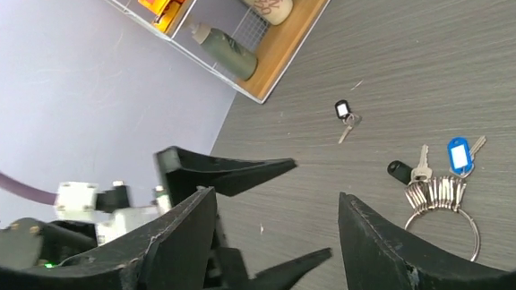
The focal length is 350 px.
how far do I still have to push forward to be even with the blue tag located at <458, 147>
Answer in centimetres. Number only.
18.7
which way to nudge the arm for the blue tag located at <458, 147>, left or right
right
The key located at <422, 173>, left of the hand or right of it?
right
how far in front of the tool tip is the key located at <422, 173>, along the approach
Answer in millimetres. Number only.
177
